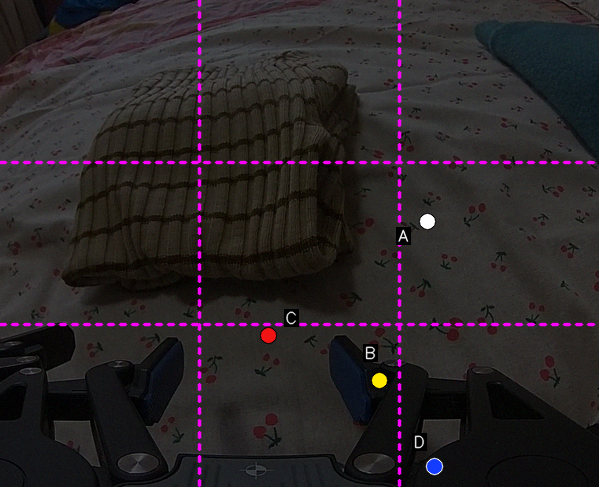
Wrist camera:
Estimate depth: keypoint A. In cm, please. 24.5
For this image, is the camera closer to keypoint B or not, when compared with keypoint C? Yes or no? yes
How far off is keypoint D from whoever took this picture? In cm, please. 5.5
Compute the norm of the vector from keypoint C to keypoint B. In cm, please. 11.7
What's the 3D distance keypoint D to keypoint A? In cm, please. 20.4
